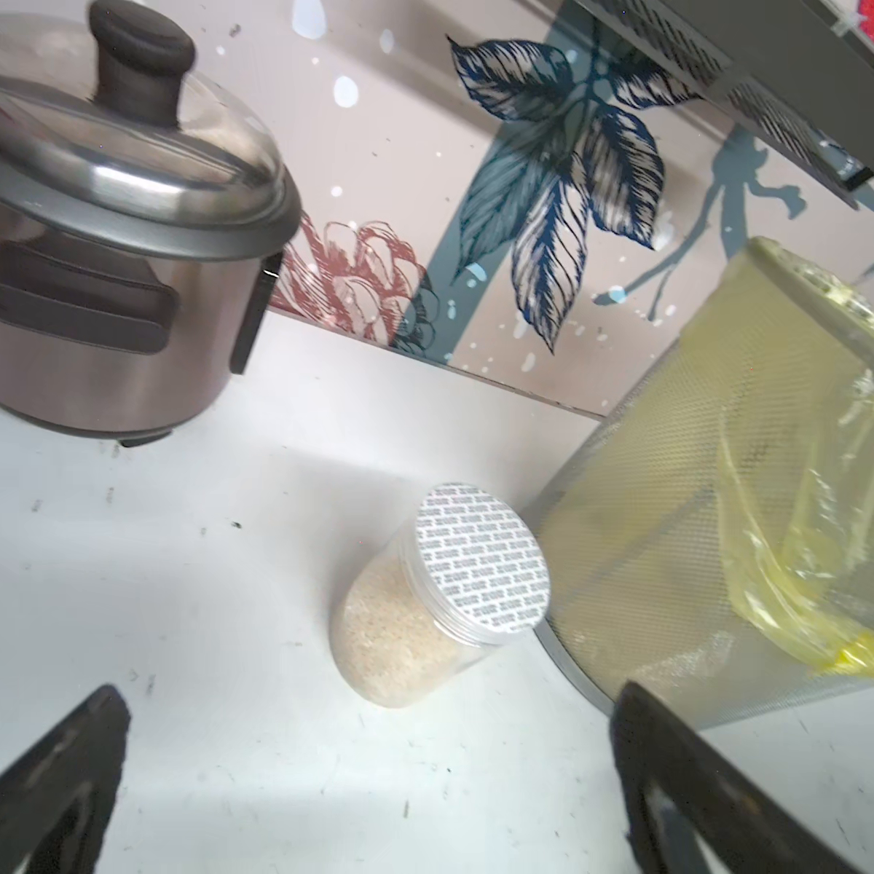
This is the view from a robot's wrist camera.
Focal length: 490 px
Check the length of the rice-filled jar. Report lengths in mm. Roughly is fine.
141 mm
